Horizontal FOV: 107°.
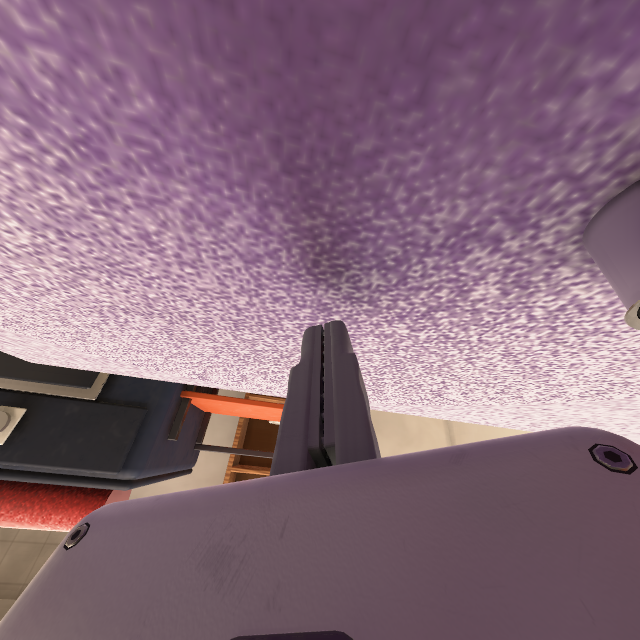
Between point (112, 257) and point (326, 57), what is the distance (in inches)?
5.63

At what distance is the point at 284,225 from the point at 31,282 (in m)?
0.196

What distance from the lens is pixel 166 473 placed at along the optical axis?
3.269 feet

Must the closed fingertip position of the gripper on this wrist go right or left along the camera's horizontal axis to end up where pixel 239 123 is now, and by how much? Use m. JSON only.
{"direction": "left", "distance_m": 0.030}

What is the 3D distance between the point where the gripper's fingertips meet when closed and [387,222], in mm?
69

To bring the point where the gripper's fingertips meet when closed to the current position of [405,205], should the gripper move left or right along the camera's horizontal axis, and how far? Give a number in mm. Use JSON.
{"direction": "right", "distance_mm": 28}

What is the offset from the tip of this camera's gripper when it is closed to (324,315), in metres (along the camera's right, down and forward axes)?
(-0.002, -0.006, 0.018)

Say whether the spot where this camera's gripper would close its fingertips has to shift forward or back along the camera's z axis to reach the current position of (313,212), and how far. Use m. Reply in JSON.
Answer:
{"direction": "back", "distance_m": 0.050}

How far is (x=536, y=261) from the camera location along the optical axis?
0.107 meters

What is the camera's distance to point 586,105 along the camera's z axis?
62 mm

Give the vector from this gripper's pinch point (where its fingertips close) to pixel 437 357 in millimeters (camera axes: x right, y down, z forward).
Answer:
(98, 31, 61)

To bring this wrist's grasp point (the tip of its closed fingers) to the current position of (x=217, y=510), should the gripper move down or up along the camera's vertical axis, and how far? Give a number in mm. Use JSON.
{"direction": "down", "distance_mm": 33}

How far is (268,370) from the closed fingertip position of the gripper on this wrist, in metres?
0.167

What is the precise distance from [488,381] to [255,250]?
26.4 centimetres

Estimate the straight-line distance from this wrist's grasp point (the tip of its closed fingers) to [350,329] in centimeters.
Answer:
3.7

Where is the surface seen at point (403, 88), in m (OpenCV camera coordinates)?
(0.022, -0.061, 0.062)

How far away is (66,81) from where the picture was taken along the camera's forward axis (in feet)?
0.222

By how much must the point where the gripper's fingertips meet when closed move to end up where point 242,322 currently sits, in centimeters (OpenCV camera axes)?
(-6.6, 0.0, 3.9)

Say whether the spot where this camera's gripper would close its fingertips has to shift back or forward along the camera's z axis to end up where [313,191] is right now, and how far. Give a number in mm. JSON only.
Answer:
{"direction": "back", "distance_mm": 57}

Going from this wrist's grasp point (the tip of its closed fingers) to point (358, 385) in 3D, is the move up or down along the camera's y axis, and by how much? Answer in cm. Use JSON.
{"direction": "down", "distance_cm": 1.9}
